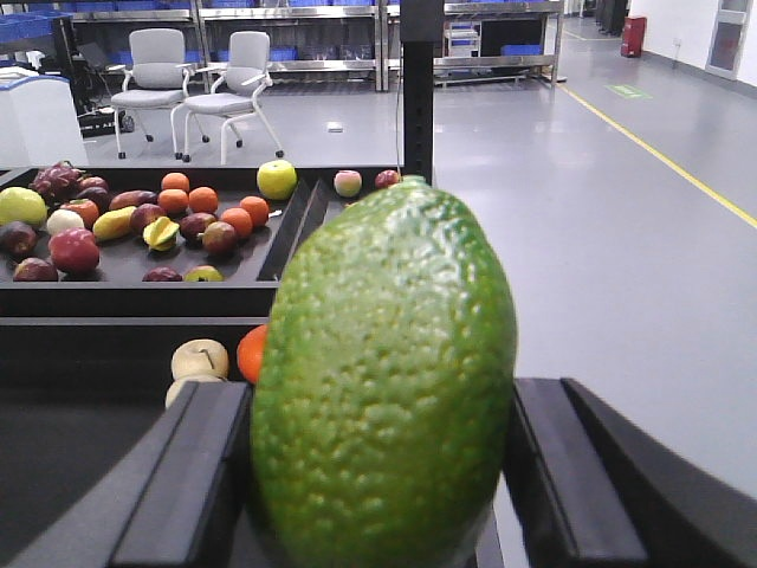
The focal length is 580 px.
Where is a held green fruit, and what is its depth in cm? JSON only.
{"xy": [385, 379], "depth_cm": 9.7}
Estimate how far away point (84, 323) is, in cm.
94.8
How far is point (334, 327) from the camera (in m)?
0.104
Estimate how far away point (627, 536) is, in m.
0.075
